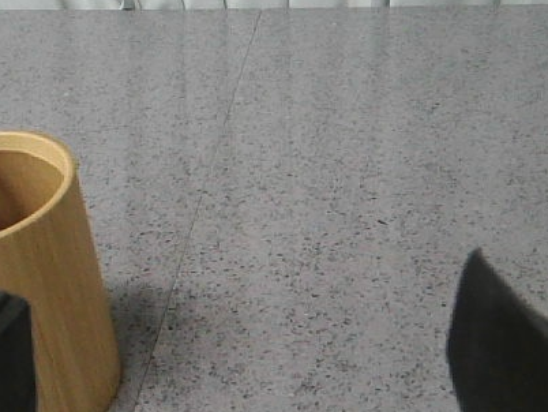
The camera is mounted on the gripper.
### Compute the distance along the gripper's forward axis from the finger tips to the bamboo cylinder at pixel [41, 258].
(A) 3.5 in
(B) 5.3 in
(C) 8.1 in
B

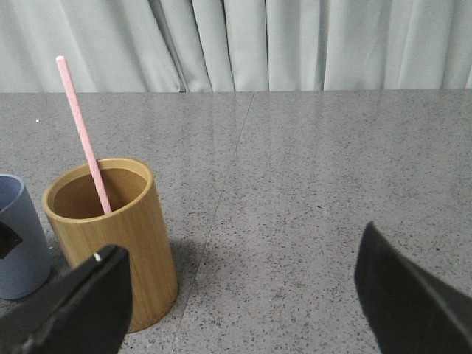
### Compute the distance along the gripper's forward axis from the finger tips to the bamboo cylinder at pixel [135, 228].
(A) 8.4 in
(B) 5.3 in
B

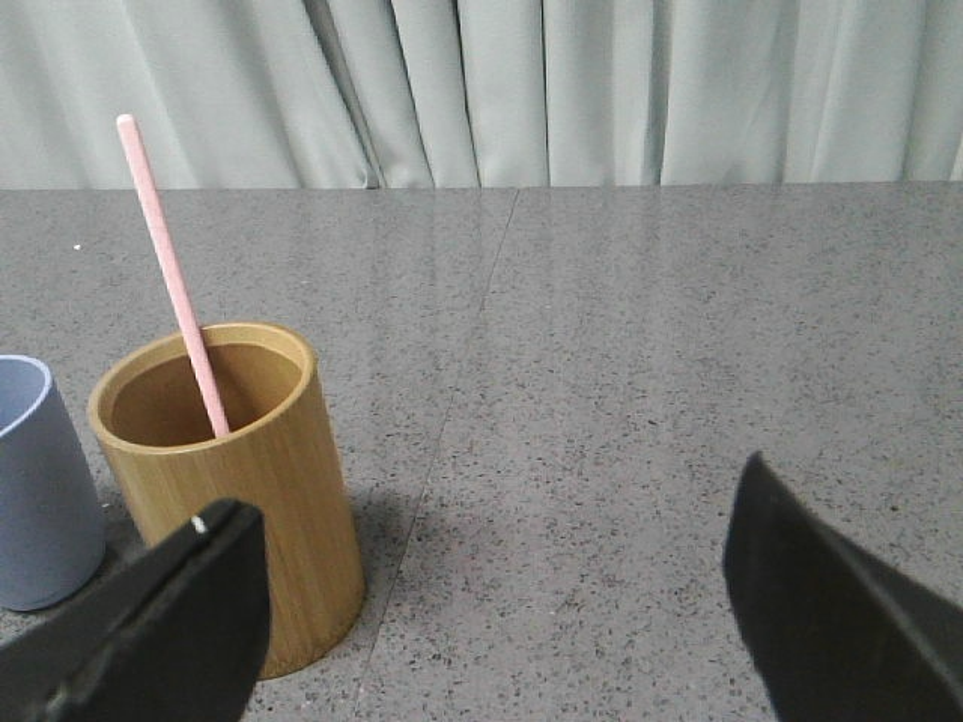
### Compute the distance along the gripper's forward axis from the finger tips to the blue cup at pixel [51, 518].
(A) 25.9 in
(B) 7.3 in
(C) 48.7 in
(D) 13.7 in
B

